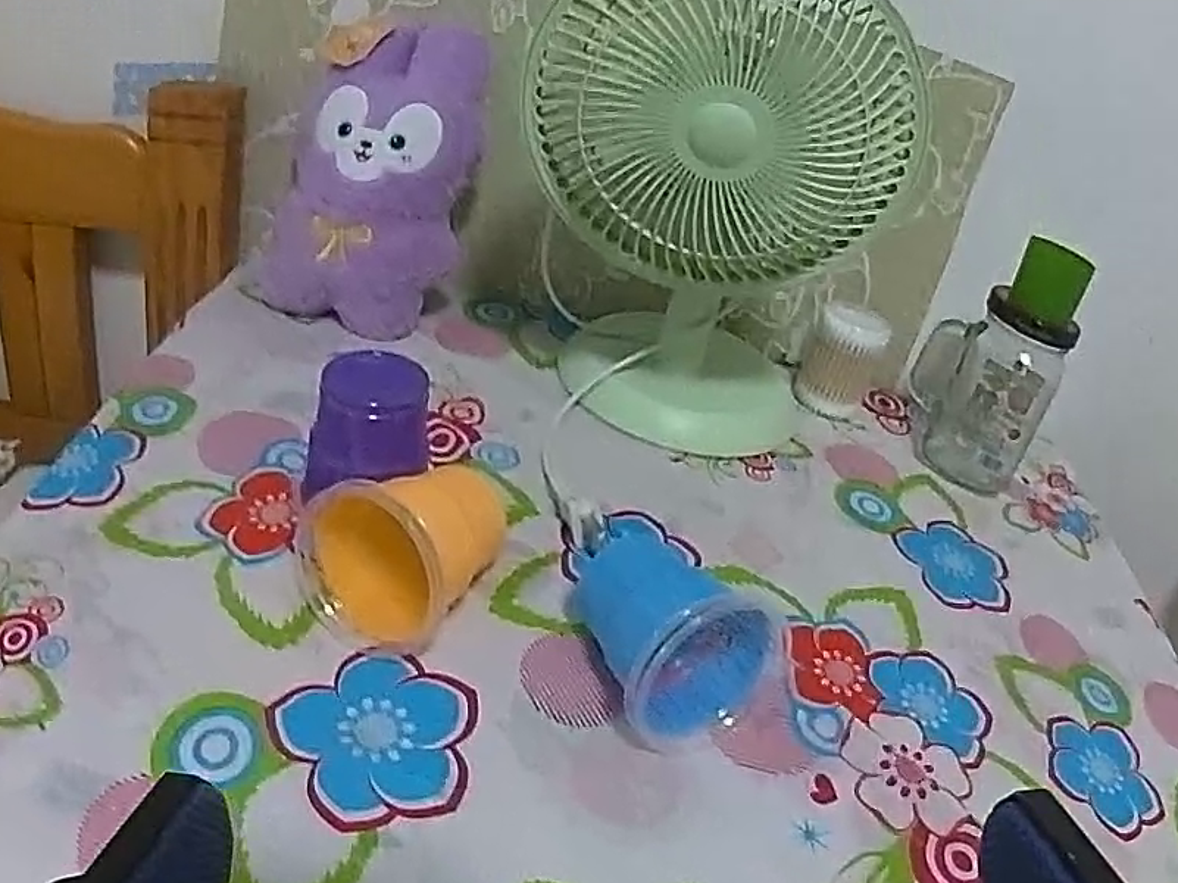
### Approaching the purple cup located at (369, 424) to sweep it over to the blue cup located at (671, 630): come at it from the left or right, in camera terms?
left

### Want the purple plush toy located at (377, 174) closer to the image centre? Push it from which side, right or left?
left

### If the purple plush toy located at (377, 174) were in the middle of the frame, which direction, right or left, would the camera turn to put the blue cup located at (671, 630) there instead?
right

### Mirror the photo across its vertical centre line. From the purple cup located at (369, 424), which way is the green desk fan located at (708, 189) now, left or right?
left

